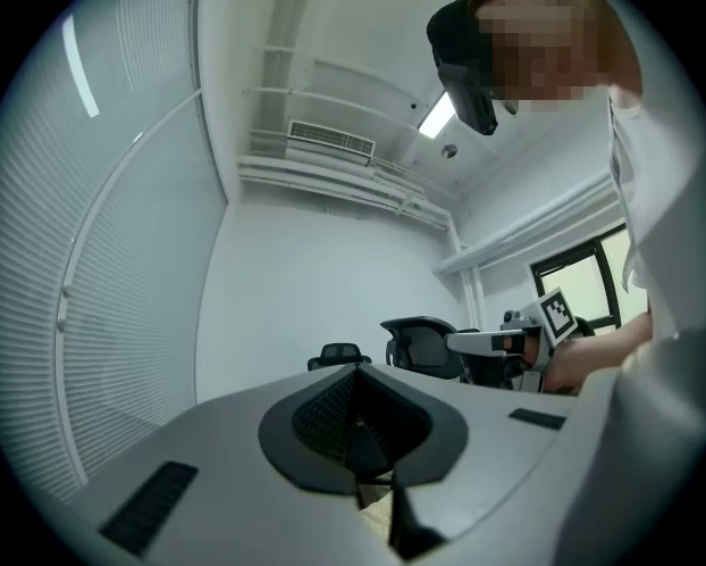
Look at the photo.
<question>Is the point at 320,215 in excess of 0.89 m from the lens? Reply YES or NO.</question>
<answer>YES</answer>
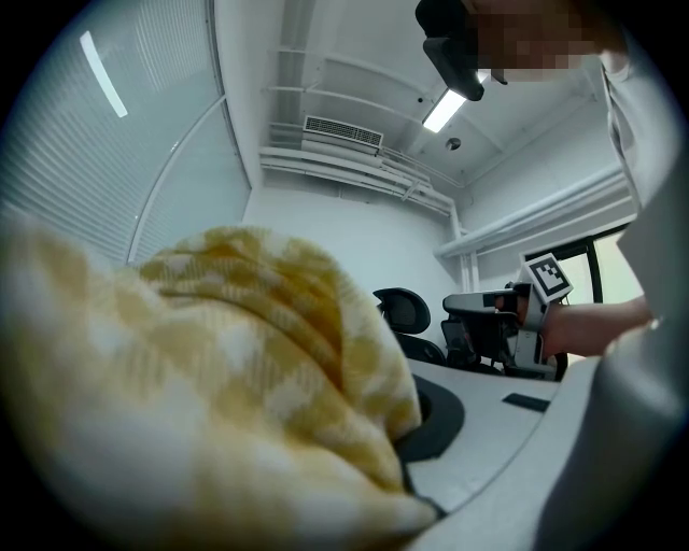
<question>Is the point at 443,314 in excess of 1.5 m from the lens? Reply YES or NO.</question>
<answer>YES</answer>
